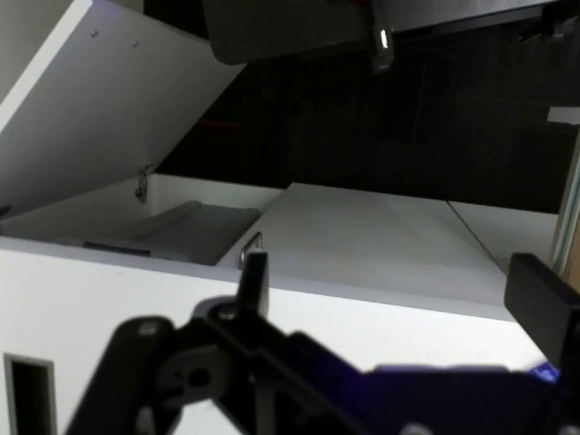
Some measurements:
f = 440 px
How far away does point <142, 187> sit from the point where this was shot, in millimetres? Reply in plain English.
Seen from the camera, point <142, 187> lies at a depth of 1296 millimetres.
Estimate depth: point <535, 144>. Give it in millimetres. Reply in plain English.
The camera is separated from point <535, 144> by 1266 millimetres.
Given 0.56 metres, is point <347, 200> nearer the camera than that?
No.
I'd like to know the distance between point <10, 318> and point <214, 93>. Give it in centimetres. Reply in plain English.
A string stretched from point <10, 318> to point <214, 93> would measure 82.8 centimetres.
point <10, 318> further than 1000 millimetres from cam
No.
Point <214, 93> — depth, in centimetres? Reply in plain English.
The range from the camera to point <214, 93> is 124.4 centimetres.
